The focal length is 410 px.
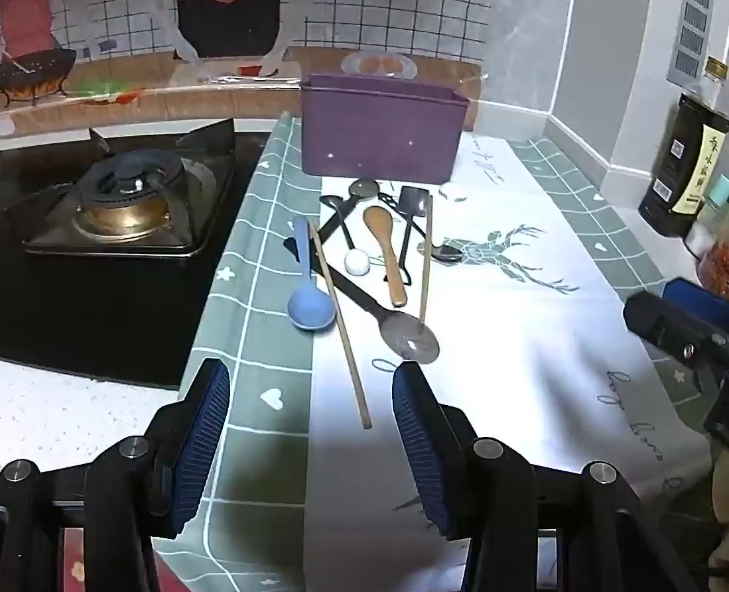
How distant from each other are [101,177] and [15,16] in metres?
0.461

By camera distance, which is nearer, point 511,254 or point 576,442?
point 576,442

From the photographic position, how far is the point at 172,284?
297mm

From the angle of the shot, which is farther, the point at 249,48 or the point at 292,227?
the point at 249,48

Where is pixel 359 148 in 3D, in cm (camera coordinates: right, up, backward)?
(-0.3, 16.3, -43.3)

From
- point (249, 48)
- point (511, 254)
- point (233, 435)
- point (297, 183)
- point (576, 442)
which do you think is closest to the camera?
point (233, 435)

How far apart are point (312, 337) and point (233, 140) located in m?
0.293

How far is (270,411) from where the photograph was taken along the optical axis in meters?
0.236

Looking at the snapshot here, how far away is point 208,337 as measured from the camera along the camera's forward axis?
0.836ft

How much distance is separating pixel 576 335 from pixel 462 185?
0.794ft

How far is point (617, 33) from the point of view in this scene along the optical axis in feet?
1.300

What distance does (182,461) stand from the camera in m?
0.072

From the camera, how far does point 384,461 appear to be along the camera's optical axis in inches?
8.71

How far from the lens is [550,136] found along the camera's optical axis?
607mm

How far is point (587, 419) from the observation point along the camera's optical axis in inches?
9.94

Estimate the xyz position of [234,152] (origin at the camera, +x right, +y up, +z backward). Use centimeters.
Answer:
(-15.6, 17.5, -45.6)

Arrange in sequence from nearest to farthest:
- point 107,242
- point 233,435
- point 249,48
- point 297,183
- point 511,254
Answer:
point 233,435, point 107,242, point 511,254, point 297,183, point 249,48

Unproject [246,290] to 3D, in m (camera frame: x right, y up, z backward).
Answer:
(-0.088, 0.004, -0.297)

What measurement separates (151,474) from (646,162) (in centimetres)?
66.1

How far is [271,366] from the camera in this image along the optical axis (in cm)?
26.0

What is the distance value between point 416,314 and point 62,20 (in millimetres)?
695

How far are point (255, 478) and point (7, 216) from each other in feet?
1.104

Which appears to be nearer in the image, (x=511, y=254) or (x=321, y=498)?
(x=321, y=498)
